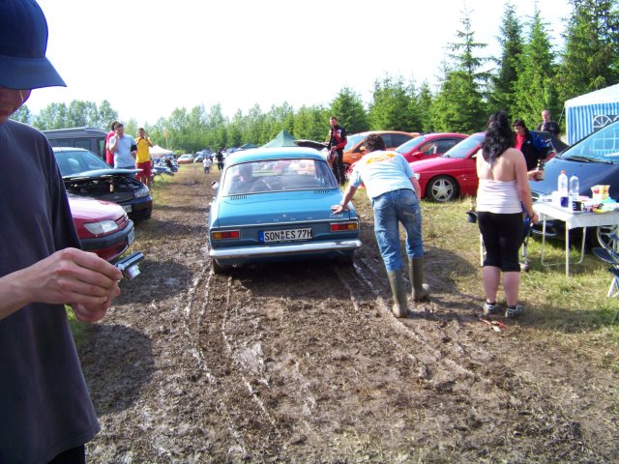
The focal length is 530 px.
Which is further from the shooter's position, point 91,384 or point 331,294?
point 331,294

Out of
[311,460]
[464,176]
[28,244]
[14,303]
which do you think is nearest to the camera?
[14,303]

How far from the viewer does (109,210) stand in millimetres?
6766

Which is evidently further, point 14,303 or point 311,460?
point 311,460

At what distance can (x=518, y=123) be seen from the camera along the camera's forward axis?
22.7 feet

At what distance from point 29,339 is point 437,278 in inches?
213

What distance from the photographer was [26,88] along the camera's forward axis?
3.92ft

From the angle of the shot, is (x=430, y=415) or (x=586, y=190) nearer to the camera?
(x=430, y=415)

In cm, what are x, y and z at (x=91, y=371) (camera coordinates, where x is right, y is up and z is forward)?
(-170, -109, 411)

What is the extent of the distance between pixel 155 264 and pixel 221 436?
4815mm

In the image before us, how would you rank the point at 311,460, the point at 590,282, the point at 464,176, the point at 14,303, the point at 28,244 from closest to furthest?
the point at 14,303 → the point at 28,244 → the point at 311,460 → the point at 590,282 → the point at 464,176

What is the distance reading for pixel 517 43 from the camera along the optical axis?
3180 cm

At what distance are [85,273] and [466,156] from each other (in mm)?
11313

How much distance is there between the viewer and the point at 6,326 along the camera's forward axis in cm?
132

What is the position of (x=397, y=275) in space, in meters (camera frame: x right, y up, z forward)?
(0.87, -0.42, 5.14)

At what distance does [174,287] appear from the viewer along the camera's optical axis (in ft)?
21.0

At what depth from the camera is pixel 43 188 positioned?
1507 millimetres

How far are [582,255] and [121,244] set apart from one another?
562 centimetres

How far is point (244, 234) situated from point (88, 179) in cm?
451

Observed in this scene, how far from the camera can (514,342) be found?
171 inches

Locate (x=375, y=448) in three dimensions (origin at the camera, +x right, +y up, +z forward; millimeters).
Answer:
(372, -1215, 2951)

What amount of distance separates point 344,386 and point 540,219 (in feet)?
14.2

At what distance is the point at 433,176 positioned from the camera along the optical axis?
11500 millimetres
